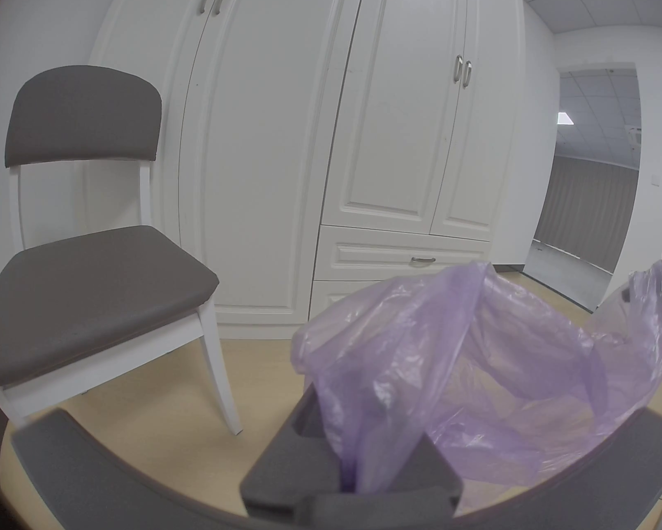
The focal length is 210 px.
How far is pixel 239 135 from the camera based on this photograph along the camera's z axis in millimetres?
460

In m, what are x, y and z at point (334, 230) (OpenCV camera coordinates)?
(0.011, -0.101, 0.627)

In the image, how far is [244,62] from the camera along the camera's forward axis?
376 mm

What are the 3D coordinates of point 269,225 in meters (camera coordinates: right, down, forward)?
(-0.172, -0.108, 0.580)

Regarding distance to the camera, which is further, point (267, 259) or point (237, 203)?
point (267, 259)

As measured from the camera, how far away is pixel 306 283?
685mm

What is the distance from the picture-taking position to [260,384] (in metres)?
0.588

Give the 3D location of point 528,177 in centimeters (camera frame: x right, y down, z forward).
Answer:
(183.3, -78.2, 139.2)

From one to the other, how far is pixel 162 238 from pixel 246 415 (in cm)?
47.7

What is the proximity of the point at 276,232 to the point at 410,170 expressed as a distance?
1.479ft

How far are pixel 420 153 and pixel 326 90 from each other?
0.341m

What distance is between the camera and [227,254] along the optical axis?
0.589m

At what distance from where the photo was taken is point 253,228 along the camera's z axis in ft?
1.881

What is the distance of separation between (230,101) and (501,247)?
2237mm

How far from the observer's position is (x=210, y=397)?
508 mm

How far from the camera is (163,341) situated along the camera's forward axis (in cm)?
23.7

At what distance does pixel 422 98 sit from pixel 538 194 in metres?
2.114

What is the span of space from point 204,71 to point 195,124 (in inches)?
5.52

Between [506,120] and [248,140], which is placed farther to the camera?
[506,120]

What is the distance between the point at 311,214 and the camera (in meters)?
0.591

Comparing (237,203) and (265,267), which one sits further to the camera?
(265,267)
